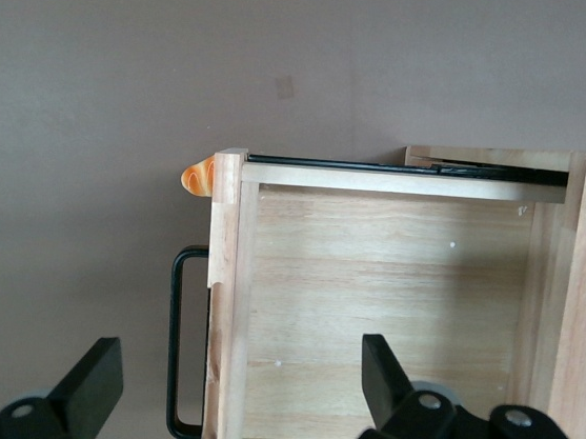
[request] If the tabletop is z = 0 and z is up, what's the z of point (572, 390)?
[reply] 326 mm
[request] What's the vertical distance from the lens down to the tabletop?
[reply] 574 mm
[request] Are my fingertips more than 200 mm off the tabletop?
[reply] yep
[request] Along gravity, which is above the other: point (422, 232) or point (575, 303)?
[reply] point (575, 303)
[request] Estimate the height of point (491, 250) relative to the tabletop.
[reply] 212 mm
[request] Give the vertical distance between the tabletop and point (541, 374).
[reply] 315 mm
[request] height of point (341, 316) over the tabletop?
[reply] 208 mm
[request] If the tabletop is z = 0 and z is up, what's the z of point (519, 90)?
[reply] 0 mm
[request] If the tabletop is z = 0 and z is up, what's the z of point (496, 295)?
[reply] 212 mm
